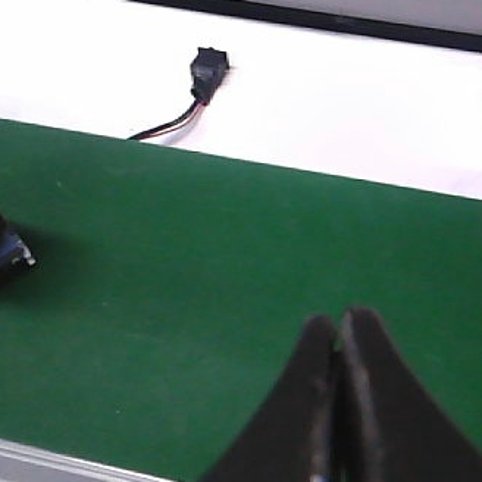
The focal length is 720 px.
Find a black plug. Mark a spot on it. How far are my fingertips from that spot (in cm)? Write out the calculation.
Where the fingertips would meet: at (351, 371), depth: about 11.7 cm
Black plug: at (209, 68), depth: about 46.9 cm
Forward = object depth - fingertip depth = 46.9 - 11.7 = 35.2 cm
Right of the fingertips: about -8.3 cm
Down from the fingertips: about -9.9 cm
Straight-line distance = sqrt(forward^2 + right^2 + down^2) = sqrt(35.2^2 + (-8.3)^2 + (-9.9)^2) = 37.5 cm
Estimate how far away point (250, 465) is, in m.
0.072
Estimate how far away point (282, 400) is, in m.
0.085
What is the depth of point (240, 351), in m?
0.291
